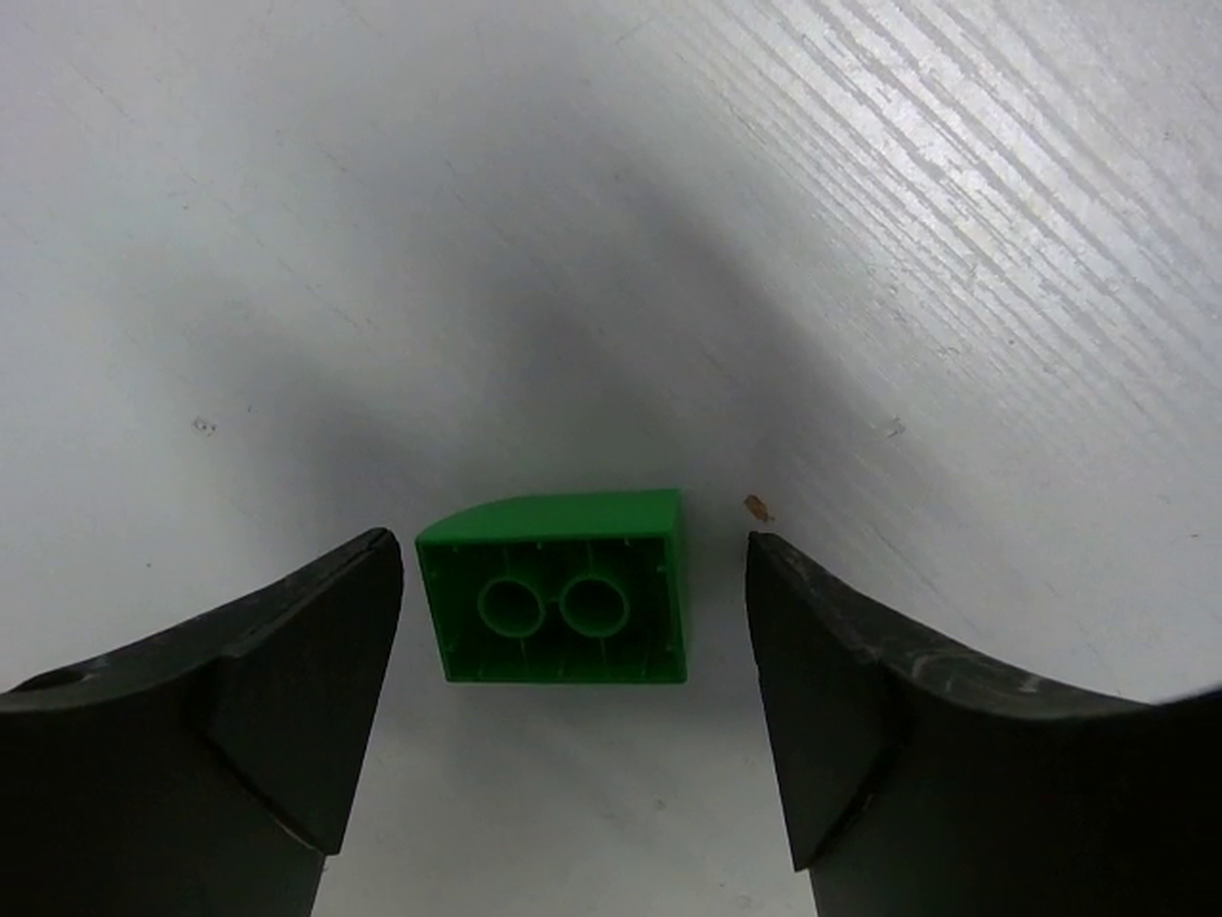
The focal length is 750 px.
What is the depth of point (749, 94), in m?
0.123
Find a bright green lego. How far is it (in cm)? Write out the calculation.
Location: (558, 589)
Edges: (547, 497), (554, 682)
Size in the image = sqrt((554 - 547)**2 + (682 - 497)**2) = 185 px
Real size ~ 3.5 cm
Distance = focal length * real size / size in the image = 750 * 3.5 / 185 = 14.2 cm
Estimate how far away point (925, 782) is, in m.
0.067
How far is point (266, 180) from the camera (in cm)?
14.3
